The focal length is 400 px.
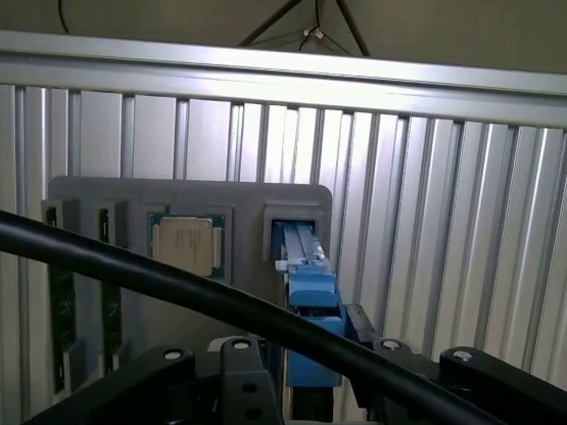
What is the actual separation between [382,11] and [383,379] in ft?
3.852

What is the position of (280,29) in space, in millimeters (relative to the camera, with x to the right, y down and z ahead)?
(-8, -462, 1007)

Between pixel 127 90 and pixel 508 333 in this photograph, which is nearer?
pixel 127 90

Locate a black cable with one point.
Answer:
[154,285]

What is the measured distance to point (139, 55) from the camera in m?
0.281

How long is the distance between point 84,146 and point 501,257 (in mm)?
321

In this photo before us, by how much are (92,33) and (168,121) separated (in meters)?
0.977

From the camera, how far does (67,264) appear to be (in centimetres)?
7.1

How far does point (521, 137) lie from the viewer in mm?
294

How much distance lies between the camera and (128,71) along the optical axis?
284 millimetres

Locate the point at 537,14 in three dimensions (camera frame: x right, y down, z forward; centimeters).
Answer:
(69.0, -53.7, 108.9)

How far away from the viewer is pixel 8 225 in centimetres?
6.8

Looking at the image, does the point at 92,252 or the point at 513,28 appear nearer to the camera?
the point at 92,252

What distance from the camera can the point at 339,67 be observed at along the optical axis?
0.936 ft

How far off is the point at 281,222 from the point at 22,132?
20.2 cm

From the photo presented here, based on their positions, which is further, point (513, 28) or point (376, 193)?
point (513, 28)

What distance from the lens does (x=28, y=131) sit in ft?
0.943

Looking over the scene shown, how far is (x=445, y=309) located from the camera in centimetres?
30.9
